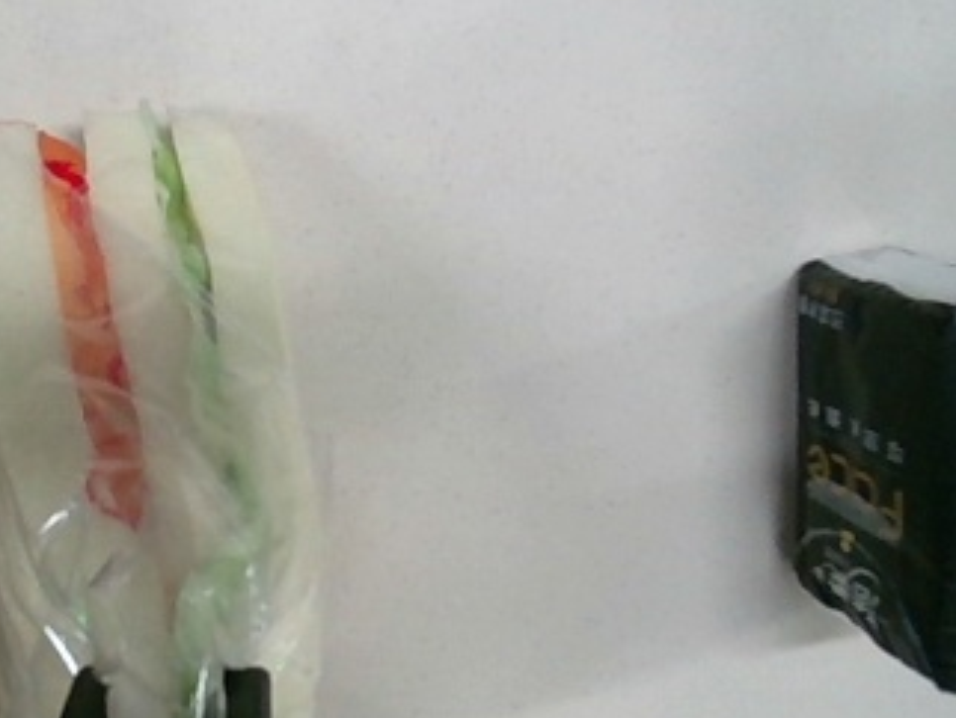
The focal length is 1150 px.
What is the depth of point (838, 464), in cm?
23.2
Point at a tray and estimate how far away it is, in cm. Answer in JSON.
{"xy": [604, 60], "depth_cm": 22.9}
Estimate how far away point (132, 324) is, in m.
0.178
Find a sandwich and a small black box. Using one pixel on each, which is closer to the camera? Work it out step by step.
Sandwich: pixel (135, 431), depth ≈ 16.7 cm
Small black box: pixel (936, 467), depth ≈ 20.4 cm
Compare the depths: 16.7 < 20.4
Answer: sandwich
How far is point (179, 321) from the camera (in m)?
0.179
